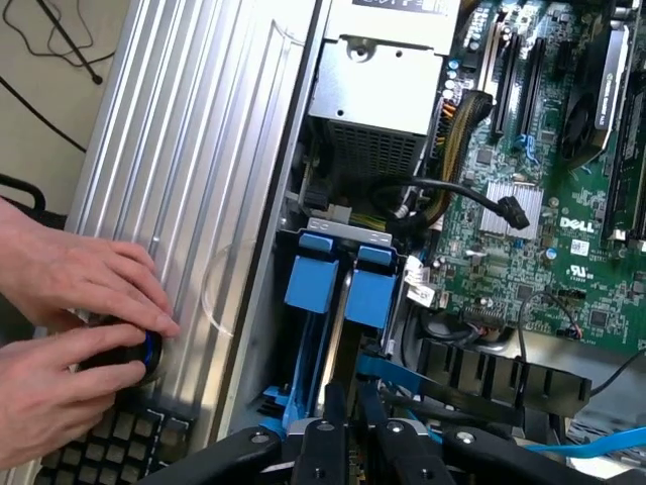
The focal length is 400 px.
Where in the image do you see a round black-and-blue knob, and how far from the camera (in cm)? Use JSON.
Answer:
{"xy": [136, 354], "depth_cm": 32.9}

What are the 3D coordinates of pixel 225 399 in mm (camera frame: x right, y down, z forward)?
(-47, 75, 194)

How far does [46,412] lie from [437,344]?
27.1 centimetres

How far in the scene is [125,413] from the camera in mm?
344

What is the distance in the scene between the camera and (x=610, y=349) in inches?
12.35

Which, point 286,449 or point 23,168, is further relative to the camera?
point 23,168

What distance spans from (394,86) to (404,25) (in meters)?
0.03

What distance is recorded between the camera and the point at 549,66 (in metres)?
0.34

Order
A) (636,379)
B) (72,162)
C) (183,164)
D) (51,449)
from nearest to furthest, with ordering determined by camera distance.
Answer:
(51,449)
(636,379)
(183,164)
(72,162)

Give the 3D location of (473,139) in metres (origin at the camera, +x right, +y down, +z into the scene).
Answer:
(0.132, -0.094, 0.345)

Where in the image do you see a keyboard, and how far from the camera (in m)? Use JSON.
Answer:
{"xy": [112, 441], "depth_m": 0.343}

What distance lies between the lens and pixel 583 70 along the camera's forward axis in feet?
0.99

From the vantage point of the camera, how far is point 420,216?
27.1cm

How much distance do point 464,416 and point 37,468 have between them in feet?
1.33

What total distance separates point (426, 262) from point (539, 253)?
0.370 ft

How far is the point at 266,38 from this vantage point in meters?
0.41

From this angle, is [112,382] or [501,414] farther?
[112,382]

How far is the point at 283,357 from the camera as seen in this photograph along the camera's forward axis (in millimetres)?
258

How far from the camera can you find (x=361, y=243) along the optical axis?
0.21 metres
